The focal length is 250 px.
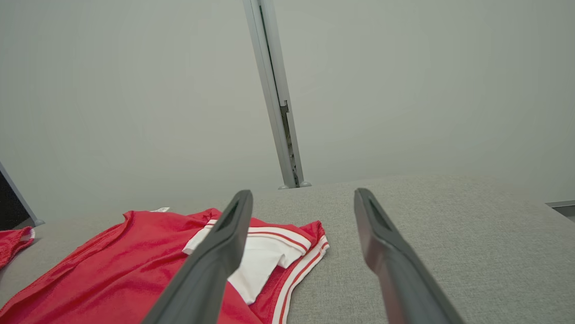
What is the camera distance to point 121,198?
876mm

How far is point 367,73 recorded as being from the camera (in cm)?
66.4

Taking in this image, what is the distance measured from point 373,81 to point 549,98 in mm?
467

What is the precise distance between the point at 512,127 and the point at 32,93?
4.563 feet

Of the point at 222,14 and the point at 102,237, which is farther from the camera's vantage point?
the point at 222,14

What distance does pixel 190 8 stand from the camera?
65.0 cm

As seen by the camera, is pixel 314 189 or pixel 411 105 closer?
pixel 314 189

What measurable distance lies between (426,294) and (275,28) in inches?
27.73

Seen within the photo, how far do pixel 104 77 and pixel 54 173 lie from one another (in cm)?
41.2

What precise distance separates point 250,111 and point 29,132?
0.72 m

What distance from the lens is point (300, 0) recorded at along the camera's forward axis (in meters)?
0.63

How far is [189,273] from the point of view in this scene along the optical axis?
0.214 ft

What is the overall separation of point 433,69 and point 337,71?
247 millimetres

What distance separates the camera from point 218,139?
0.77m

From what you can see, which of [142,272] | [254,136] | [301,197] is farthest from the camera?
[254,136]

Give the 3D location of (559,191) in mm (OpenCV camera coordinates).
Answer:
(831, 88, 697)

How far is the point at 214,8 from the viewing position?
2.119ft

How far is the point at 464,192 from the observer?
38.2cm

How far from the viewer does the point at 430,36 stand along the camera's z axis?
0.61 meters

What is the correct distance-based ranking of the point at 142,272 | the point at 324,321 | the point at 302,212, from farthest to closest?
1. the point at 302,212
2. the point at 142,272
3. the point at 324,321

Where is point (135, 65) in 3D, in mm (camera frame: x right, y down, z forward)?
(-413, -261, 713)

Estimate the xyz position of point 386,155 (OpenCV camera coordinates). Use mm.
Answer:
(294, -20, 735)

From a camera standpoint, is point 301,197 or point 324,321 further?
point 301,197
